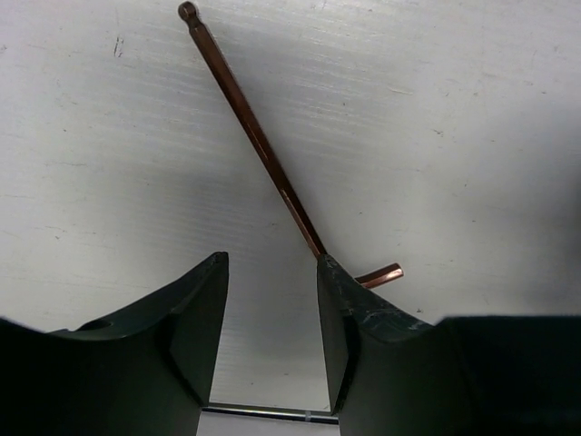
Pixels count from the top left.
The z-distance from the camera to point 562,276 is 0.188 metres.
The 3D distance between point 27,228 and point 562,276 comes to 0.266 metres.
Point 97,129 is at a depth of 0.137 metres.
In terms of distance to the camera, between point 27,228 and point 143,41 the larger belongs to point 27,228.
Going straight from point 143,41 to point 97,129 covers 0.039 metres.
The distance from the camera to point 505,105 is 0.140 metres.
